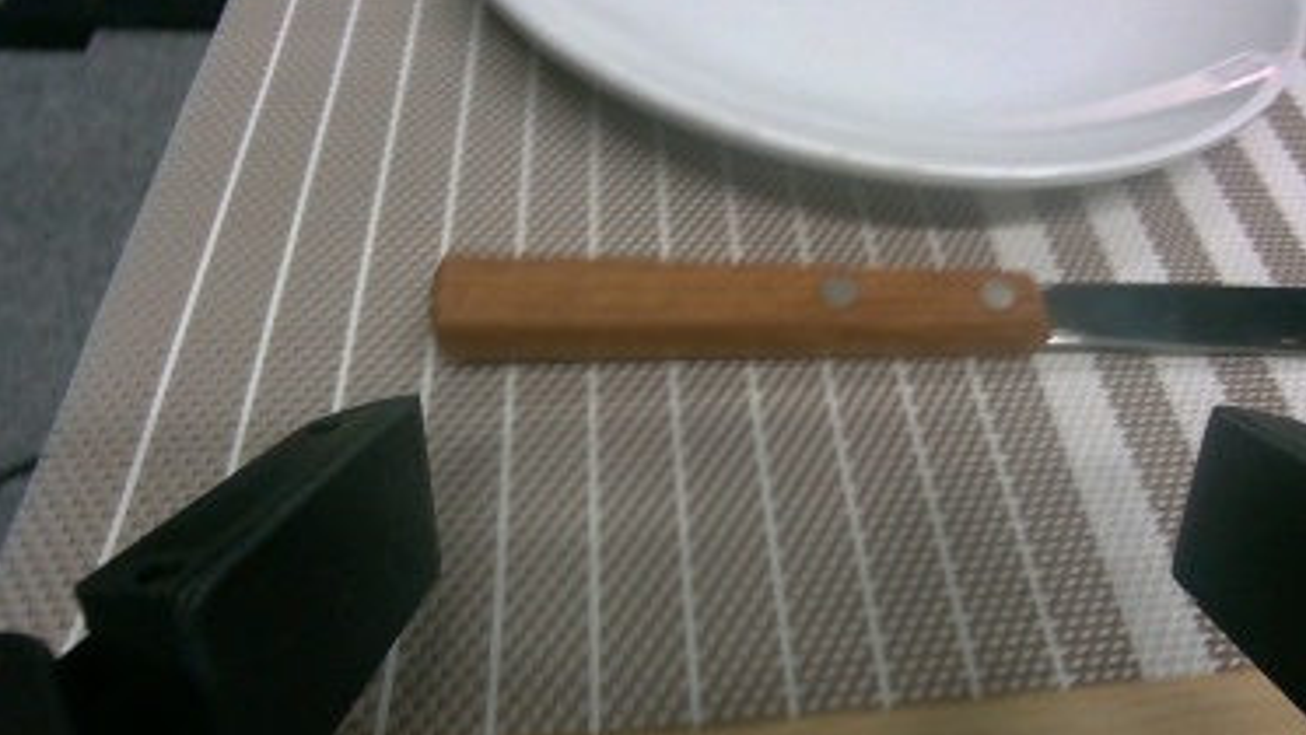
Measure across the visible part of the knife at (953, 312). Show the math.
Physical size ~ 1.4 cm
Edges: (953, 354), (955, 270)
Size in the image = sqrt((955 - 953)**2 + (354 - 270)**2) = 84 px
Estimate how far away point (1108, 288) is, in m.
0.139
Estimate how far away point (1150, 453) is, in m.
0.124
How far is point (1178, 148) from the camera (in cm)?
14.1
